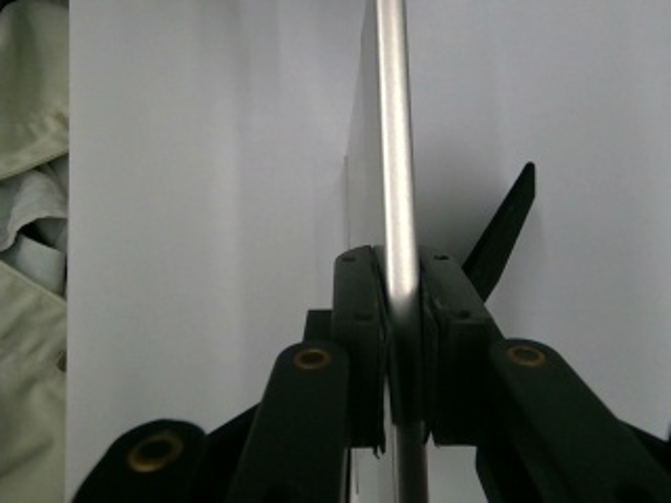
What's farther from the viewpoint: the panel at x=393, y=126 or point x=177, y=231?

point x=177, y=231

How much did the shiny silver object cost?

Can't tell from the photo

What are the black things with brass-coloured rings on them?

Parts of the gripper

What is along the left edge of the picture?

It's some rumpled fabric in pale greenish and grey tones.

